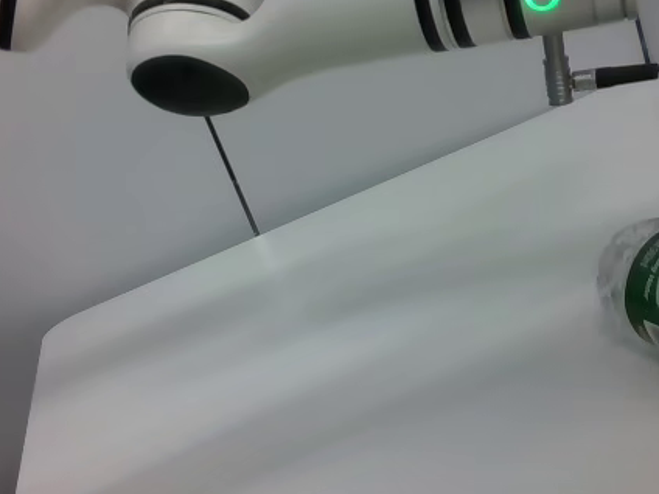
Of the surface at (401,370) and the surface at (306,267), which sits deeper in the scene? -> surface at (306,267)
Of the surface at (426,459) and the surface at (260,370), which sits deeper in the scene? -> surface at (260,370)
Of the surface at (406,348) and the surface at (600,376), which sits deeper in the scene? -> surface at (406,348)
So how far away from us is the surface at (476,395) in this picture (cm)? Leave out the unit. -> 47.7
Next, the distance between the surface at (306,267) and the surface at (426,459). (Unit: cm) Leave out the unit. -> 29.6
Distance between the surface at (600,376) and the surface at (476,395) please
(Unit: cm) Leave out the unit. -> 6.3
